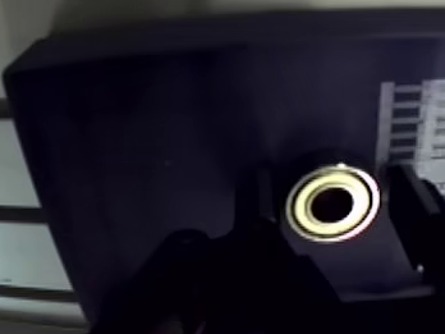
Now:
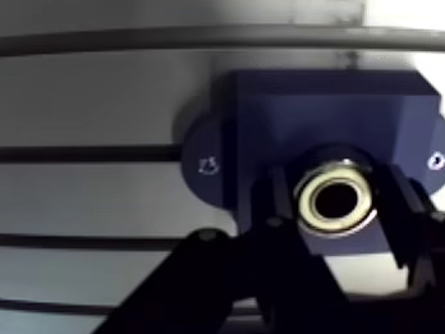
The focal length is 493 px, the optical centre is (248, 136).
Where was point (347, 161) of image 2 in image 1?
moved
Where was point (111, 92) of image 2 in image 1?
out of view
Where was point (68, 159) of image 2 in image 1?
out of view
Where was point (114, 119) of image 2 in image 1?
out of view
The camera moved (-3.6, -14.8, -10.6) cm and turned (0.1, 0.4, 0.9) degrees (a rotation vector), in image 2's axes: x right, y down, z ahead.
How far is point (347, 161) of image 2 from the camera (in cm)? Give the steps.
In image 1: it moved, so can't triangulate
Estimated depth ≈ 17.2 cm
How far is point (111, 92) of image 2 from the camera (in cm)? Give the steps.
In image 1: out of view, so can't triangulate
Estimated depth ≈ 19.0 cm
